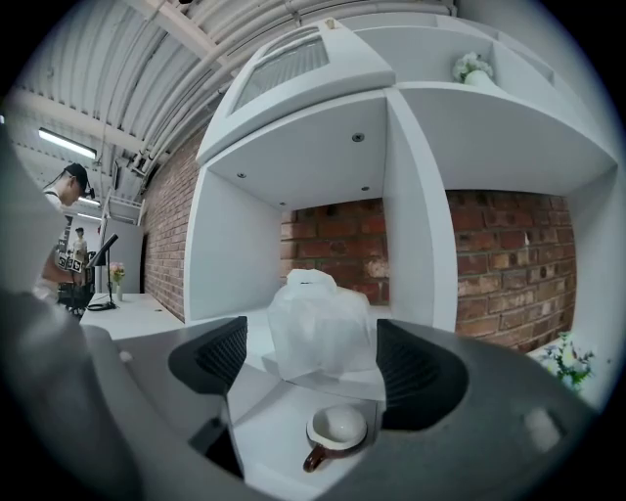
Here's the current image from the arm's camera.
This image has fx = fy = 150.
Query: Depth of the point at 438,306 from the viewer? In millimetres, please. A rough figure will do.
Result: Roughly 67 millimetres
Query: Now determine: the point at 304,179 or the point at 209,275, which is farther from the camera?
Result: The point at 304,179
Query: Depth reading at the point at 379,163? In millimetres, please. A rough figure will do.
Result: Roughly 188 millimetres
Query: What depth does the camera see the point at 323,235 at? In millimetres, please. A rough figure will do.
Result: Roughly 425 millimetres
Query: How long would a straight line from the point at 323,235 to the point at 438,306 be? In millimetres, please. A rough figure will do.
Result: Roughly 368 millimetres
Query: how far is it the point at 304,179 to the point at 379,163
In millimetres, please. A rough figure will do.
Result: Roughly 121 millimetres
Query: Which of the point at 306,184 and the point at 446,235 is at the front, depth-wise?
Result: The point at 446,235
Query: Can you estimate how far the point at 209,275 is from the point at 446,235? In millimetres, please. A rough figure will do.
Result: Roughly 269 millimetres
